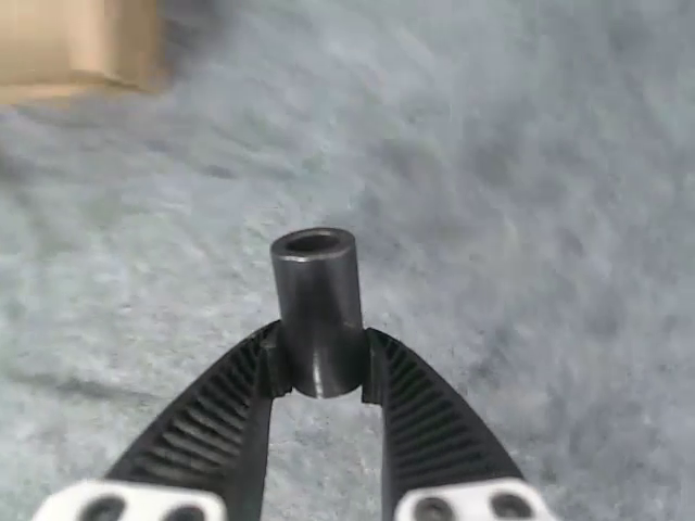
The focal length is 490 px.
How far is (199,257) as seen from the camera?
0.148m

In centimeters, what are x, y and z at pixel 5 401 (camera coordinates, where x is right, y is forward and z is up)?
(-11.2, 15.5, -4.4)

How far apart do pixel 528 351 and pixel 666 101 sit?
8.5 centimetres

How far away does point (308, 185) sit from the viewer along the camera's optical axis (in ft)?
0.474

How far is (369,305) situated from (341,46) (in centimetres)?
7.7

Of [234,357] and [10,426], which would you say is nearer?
[234,357]

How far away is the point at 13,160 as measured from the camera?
0.142 metres

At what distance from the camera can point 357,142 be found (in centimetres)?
14.3

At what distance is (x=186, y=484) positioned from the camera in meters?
0.078

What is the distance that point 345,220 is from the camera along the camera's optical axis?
0.147 meters

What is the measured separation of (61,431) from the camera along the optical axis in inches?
6.22

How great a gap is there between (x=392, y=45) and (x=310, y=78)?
0.025 metres

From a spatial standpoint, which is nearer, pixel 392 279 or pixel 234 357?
pixel 234 357

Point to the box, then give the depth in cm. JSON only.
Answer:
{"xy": [76, 43], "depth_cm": 9.9}

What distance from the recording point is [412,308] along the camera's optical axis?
0.501 ft

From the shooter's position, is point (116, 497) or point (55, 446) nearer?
point (116, 497)

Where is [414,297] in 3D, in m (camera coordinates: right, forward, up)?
(0.017, 0.152, -0.011)

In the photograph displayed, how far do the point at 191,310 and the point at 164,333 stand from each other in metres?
0.012
